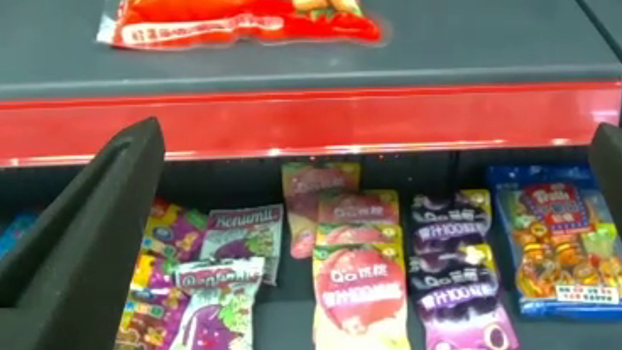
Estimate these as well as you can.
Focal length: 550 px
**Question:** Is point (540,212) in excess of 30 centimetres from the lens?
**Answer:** Yep.

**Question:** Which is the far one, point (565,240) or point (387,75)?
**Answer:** Point (565,240) is the more distant one.

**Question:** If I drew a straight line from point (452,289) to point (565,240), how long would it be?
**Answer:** 16.7 centimetres

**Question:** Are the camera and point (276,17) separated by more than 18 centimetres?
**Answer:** Yep.

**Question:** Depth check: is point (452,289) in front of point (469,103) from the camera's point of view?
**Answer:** Nope.

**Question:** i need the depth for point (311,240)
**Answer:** Approximately 74.3 centimetres.

